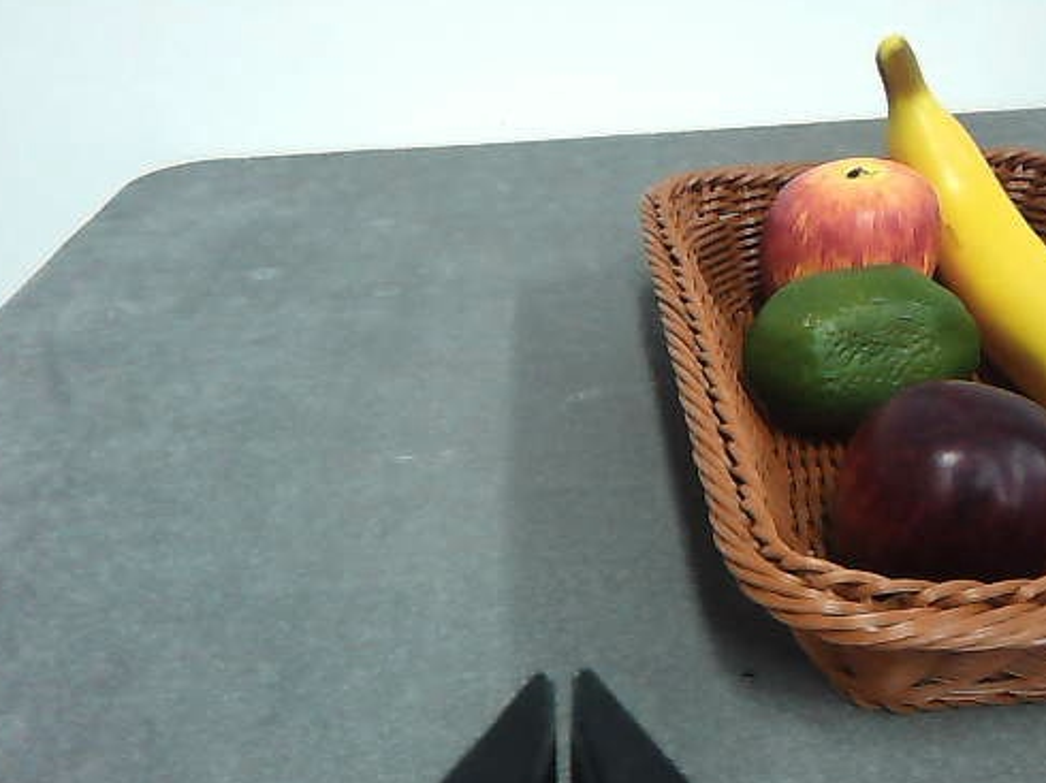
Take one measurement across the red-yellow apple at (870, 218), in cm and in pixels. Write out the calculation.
Real span ≈ 6.5 cm
Edges: (763, 232), (937, 210)
Span in the image = √((937 − 763)² + (232 − 210)²) = 175 px
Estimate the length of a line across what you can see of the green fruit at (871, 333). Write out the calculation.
Real span ≈ 7.3 cm
Edges: (753, 388), (952, 296)
Span in the image = √((952 − 753)² + (388 − 296)²) = 219 px
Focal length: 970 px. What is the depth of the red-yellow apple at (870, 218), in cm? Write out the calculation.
Distance = focal length × real span / span in the image = 970 × 6.5 / 175 = 36.0 cm
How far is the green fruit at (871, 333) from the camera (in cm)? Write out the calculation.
Distance = focal length × real span / span in the image = 970 × 7.3 / 219 = 32.3 cm
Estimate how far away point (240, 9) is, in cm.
63.5
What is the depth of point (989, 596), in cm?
20.8
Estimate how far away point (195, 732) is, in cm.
26.5
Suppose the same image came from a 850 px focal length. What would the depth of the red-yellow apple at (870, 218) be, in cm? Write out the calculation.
Distance = focal length × real span / span in the image = 850 × 6.5 / 175 = 31.6 cm
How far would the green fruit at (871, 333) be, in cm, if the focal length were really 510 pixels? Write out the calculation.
Distance = focal length × real span / span in the image = 510 × 7.3 / 219 = 17.0 cm
